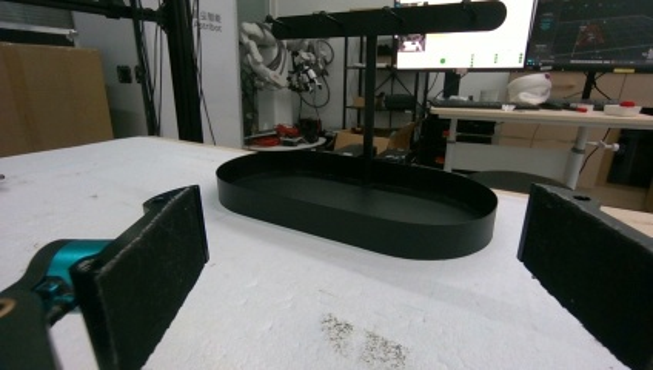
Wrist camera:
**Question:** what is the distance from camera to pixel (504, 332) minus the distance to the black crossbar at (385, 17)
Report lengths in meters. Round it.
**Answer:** about -0.14 m

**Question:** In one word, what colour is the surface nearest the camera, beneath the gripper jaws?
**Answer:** White

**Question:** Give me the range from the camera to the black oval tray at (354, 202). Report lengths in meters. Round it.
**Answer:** about 0.36 m

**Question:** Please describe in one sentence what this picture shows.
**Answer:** A black oval tray with a central post and a horizontal top bar stands between two dark gripper jaws, with robotic equipment, shelving and monitors in the background.

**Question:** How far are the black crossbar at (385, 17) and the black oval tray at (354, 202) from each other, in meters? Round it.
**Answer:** about 0.19 m

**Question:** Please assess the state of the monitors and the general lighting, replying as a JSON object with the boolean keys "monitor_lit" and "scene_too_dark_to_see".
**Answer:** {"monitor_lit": true, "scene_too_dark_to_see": false}

